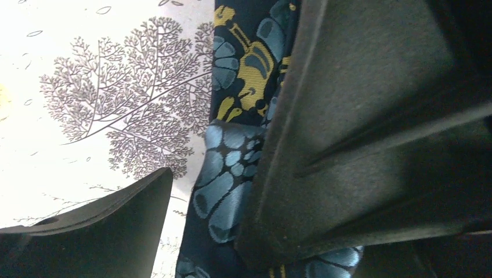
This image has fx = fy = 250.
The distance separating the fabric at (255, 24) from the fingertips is 0.081 meters.
